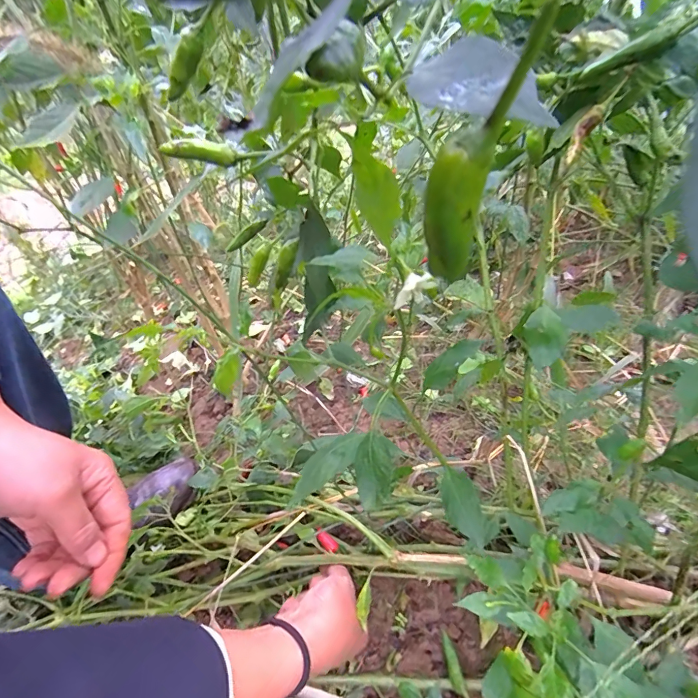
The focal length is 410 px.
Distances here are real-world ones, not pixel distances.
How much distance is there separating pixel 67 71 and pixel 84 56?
0.026m

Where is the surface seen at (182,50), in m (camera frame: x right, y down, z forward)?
(-0.079, -0.141, 0.194)

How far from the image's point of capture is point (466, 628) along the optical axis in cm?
37.2

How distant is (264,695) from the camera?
252mm

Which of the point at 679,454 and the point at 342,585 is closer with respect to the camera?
the point at 679,454

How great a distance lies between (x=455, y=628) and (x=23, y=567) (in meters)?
0.347

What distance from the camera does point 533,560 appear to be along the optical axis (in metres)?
0.255

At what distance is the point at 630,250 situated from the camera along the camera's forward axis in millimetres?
1098

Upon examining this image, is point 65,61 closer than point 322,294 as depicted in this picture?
No

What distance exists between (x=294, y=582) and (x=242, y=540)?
0.073 m

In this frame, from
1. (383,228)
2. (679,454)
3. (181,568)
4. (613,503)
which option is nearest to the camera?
(383,228)

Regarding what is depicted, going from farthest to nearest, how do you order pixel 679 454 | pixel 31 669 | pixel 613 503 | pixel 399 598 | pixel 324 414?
pixel 324 414 → pixel 399 598 → pixel 613 503 → pixel 679 454 → pixel 31 669

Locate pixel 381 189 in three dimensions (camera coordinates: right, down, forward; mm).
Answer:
(10, -50, 128)

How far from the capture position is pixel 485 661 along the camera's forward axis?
35.1 centimetres

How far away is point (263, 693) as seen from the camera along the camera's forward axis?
0.252 meters

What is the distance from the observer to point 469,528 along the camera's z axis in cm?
22.1

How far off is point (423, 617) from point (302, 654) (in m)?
0.169

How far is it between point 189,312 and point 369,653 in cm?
70.6

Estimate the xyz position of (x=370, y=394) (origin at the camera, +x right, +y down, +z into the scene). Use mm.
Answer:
(32, 69, 614)

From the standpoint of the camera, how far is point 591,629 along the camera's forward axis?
265 millimetres

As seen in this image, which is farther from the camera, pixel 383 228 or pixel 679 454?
pixel 679 454

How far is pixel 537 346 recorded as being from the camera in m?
0.266

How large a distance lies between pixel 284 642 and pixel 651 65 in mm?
407
